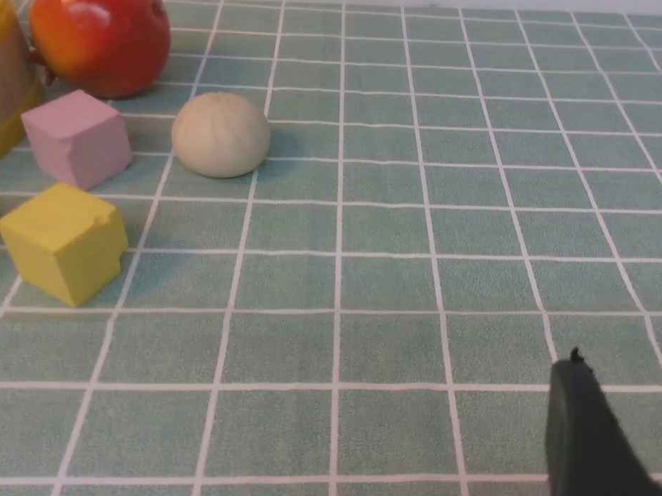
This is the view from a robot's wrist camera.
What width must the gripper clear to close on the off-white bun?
Roughly 5.2 cm.

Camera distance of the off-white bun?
Roughly 34.3 cm.

